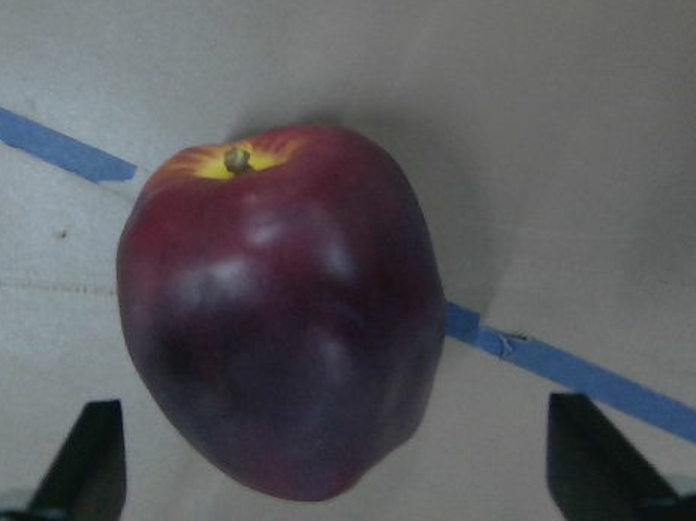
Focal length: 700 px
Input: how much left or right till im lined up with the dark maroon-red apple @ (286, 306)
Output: left 10 mm
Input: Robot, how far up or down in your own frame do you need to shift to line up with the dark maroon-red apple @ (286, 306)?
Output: up 31 mm
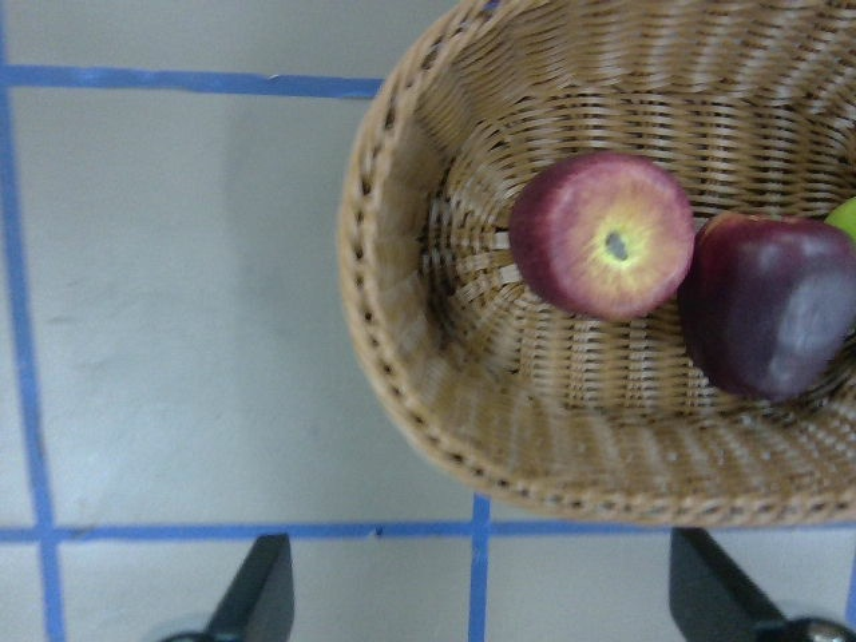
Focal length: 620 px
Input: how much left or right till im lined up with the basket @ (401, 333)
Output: left 26 mm
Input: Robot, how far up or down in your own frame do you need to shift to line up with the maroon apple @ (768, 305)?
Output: up 54 mm
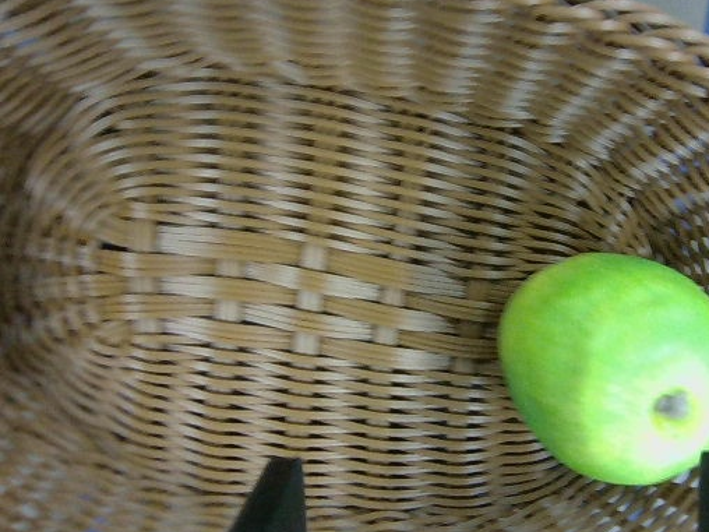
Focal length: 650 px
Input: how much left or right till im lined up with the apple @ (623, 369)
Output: right 44 mm
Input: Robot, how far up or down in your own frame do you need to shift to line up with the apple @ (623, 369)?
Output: up 10 mm
